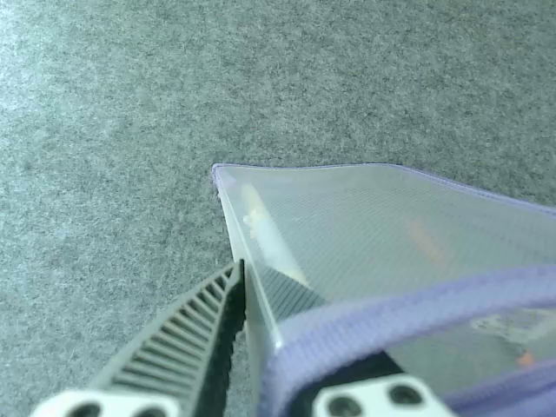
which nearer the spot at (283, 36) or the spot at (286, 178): the spot at (286, 178)
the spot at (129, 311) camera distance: 9.8 inches
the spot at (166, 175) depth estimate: 10.8 inches
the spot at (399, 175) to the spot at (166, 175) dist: 6.5 inches
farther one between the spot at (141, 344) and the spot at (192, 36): the spot at (192, 36)
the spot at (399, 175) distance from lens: 11.0 inches
